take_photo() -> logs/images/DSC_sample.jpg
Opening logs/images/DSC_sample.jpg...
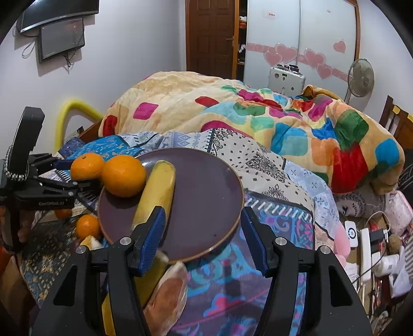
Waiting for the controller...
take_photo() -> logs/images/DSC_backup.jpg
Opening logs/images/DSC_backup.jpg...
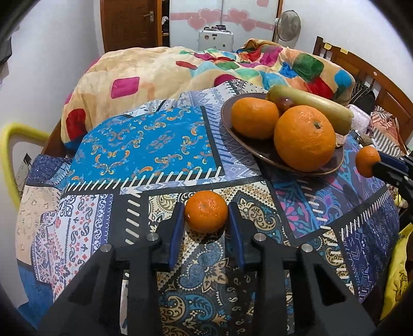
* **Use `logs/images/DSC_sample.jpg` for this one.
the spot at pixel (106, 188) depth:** 20 centimetres.
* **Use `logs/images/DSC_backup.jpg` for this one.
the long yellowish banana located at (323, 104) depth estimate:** 13 centimetres.
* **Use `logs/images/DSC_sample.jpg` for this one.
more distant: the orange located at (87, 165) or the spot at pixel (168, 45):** The spot at pixel (168, 45).
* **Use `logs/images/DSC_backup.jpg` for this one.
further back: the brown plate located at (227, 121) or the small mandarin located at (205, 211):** The brown plate.
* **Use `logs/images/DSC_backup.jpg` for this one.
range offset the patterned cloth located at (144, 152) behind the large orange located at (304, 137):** 7 centimetres.
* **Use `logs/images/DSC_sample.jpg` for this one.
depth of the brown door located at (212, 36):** 181 centimetres.
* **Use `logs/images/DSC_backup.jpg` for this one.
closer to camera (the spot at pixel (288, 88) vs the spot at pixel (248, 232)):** The spot at pixel (248, 232).
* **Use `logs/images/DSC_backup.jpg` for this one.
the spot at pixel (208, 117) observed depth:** 23 centimetres.
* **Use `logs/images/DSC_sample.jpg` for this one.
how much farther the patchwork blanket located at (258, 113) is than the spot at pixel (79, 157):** 32 centimetres.
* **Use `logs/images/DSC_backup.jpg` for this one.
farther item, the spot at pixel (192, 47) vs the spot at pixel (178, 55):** The spot at pixel (192, 47).
